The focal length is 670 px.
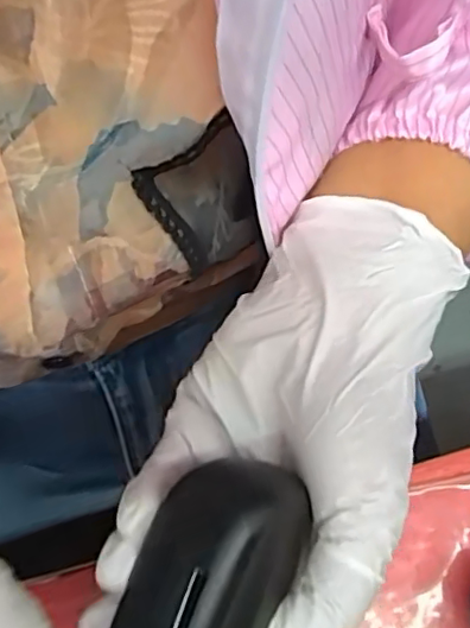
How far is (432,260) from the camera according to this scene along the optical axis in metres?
0.21

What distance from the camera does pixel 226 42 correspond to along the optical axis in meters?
0.16

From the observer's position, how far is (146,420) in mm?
328

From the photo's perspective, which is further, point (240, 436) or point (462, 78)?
point (462, 78)

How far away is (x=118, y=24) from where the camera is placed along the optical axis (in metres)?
0.18

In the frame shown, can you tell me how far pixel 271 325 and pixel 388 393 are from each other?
41 mm

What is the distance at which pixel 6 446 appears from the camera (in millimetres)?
317

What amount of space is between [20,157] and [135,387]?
0.15 meters

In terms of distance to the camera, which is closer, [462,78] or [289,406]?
[289,406]

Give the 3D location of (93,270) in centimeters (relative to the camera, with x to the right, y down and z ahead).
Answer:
(-4.2, -1.2, 20.4)

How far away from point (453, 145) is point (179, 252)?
10.5 cm

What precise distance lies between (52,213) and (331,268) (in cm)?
8.2

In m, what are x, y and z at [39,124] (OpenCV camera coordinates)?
(-0.052, -0.050, 0.187)

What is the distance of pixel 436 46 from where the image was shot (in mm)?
208

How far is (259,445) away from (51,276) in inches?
3.18

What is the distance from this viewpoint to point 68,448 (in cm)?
32.8

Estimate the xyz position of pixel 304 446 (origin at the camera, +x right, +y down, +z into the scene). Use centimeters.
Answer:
(2.0, 3.8, 18.5)

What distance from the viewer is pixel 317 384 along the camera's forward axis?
187 mm

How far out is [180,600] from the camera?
6.07 inches

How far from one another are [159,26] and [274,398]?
0.10 metres
